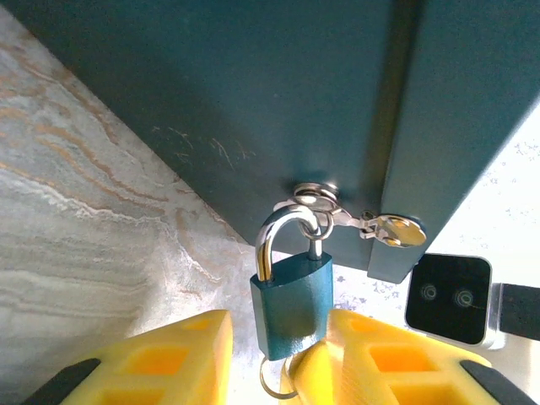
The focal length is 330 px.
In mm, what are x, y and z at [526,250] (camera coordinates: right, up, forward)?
(426, -79, 552)

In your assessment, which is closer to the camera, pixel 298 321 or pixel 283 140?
pixel 283 140

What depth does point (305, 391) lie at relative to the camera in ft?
0.321

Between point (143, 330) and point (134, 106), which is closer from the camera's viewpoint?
point (134, 106)

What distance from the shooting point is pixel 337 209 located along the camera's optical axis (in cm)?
8.4

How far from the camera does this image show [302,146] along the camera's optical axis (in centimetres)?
6.4

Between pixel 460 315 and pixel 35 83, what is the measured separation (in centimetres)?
18.3

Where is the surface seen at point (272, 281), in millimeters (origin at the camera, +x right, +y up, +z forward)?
(0, -20, 85)

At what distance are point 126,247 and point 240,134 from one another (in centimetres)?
4.4

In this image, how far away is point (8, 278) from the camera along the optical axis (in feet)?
0.190

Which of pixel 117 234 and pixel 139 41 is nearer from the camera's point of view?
pixel 139 41

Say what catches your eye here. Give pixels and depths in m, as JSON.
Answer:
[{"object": "thin metal shackle", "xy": [263, 249], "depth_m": 0.080}]

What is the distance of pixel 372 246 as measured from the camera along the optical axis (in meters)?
0.109

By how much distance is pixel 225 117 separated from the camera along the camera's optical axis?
0.205 ft

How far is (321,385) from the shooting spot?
99 mm

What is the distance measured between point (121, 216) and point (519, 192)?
0.671 m

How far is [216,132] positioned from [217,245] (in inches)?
2.89

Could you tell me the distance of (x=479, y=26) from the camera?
31 millimetres
